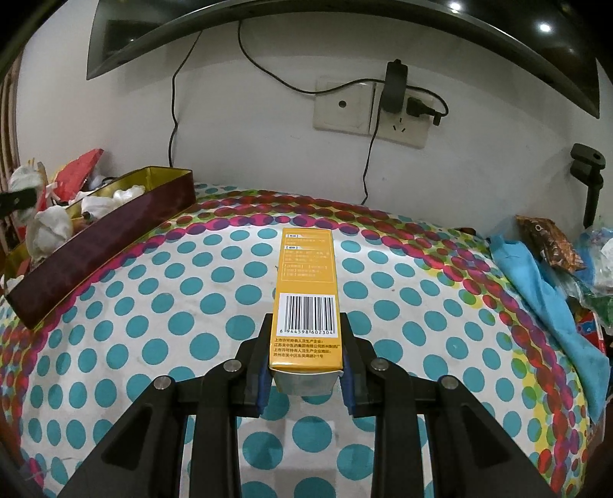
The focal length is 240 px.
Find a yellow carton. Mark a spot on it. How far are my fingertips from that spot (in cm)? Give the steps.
Where the fingertips would meet: pixel (307, 325), depth ≈ 12.9 cm
Yellow carton: pixel (305, 338), depth ≈ 9.1 cm
Ahead = object depth - fingertip depth = 9.1 - 12.9 = -3.8 cm
Right of the fingertips ≈ -0.1 cm
Down from the fingertips ≈ -0.5 cm
Distance = √(ahead² + right² + down²) = √((-3.8)² + (-0.1)² + (-0.5)²) = 3.8 cm
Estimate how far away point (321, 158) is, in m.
0.349
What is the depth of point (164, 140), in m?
0.391
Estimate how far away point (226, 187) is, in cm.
40.6
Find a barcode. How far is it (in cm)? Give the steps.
Location: (305, 315)
Opposite edges: (278, 314), (336, 316)
Apparent size = √((336 - 278)² + (316 - 314)²) = 58 px
Physical size ≈ 2.5 cm
Distance = focal length · physical size / apparent size = 240 · 2.5 / 58 = 10.3 cm
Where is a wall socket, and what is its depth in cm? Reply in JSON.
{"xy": [403, 128], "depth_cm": 28.2}
